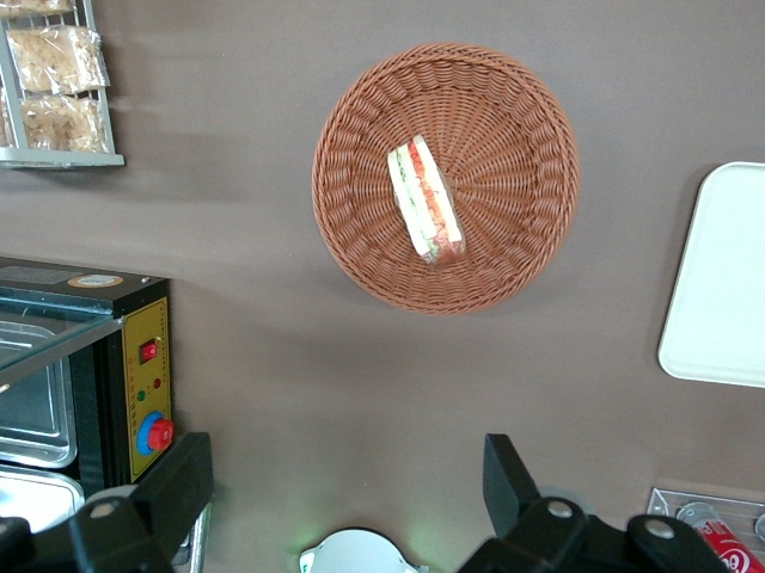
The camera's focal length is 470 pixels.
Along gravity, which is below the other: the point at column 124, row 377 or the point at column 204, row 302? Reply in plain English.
The point at column 204, row 302 is lower.
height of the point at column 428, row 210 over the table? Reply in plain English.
Its height is 4 in.
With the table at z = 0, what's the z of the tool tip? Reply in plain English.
The drop is 17 in.
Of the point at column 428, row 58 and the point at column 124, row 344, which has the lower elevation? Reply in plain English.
The point at column 428, row 58 is lower.
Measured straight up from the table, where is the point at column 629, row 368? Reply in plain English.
It's 0 in up.
